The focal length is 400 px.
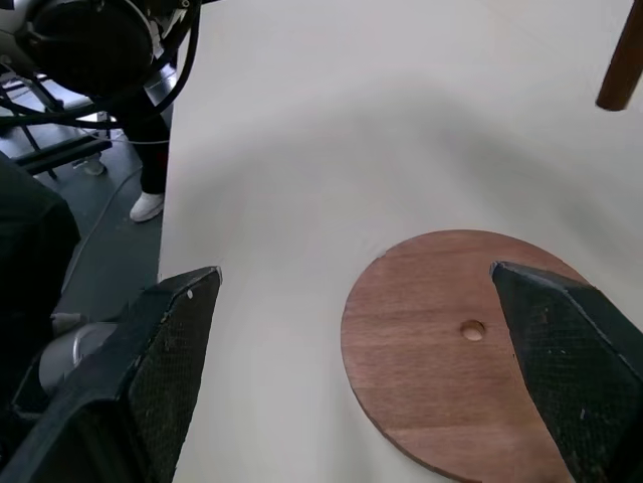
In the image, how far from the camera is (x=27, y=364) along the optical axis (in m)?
0.403

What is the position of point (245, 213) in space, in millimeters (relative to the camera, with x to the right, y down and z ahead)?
(-58, -22, 328)

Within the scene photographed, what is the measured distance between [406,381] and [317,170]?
199mm

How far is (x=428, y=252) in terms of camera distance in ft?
0.838

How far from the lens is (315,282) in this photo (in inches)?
10.73

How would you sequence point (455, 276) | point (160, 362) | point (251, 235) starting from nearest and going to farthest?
1. point (160, 362)
2. point (455, 276)
3. point (251, 235)

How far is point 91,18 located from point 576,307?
26.0 centimetres

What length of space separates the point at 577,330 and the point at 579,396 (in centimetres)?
1.1

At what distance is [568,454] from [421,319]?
6.27 inches

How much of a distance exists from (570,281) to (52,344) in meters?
0.464

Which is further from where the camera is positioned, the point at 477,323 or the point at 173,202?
the point at 173,202

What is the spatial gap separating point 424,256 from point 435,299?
3.2cm

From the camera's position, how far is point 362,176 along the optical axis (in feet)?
1.088

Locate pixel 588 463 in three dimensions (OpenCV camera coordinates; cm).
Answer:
(4.5, 3.7, 6.5)

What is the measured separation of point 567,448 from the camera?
2.76 inches

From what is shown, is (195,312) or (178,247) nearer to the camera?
(195,312)

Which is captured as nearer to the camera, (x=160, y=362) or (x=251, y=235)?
(x=160, y=362)

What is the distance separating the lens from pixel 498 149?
0.325 m

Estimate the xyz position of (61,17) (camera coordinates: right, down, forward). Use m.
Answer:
(-0.136, -0.120, 0.210)

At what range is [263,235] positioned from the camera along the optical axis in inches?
12.15

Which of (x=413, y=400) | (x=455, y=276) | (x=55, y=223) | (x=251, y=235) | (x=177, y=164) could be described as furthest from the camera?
(x=55, y=223)

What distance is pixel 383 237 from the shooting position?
287 millimetres

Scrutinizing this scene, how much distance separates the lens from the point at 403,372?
8.31 inches
